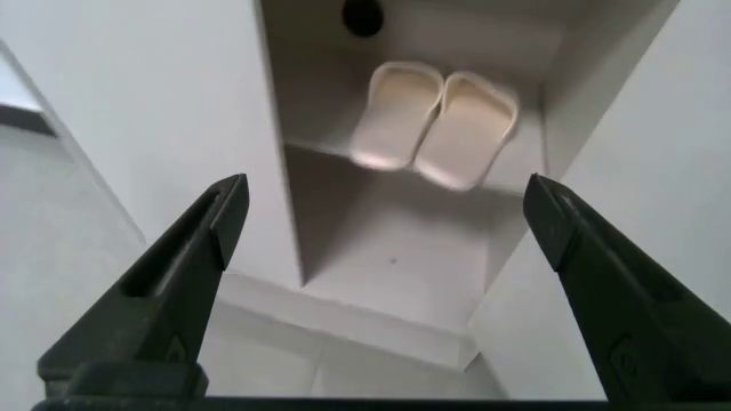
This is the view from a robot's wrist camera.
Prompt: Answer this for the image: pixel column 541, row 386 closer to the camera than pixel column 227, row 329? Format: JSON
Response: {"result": true}

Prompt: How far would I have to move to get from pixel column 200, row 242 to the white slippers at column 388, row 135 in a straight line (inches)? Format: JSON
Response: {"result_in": 13.3}

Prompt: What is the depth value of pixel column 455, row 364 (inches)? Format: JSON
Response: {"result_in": 23.6}

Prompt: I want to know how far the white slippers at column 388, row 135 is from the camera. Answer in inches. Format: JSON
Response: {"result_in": 16.2}

